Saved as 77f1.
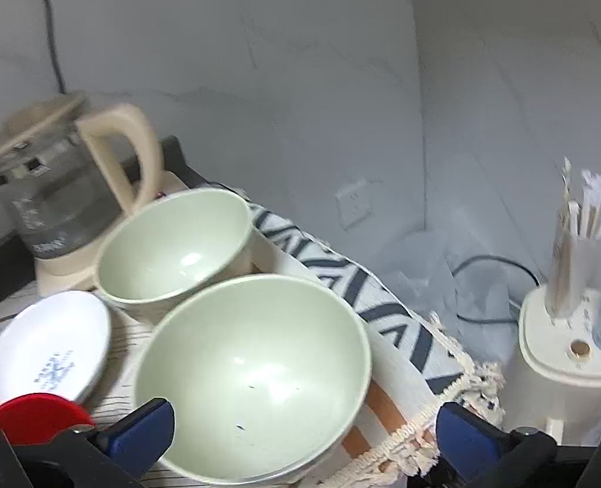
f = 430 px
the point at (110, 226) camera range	467 millimeters.
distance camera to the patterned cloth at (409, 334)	337 millimeters.
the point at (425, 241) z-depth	1086 millimeters.
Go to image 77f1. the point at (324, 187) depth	904 millimeters.
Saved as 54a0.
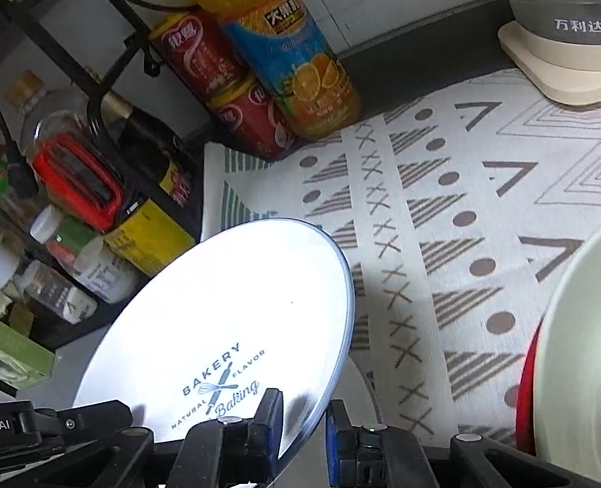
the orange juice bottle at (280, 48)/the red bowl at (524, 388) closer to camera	The red bowl.
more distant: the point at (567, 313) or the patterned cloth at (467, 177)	The patterned cloth at (467, 177).
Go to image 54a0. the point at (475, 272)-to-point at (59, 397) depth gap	180 millimeters.
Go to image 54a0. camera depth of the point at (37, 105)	315 millimeters.
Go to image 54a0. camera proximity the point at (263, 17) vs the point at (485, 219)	The point at (485, 219).
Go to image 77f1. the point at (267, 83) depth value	722 millimeters.
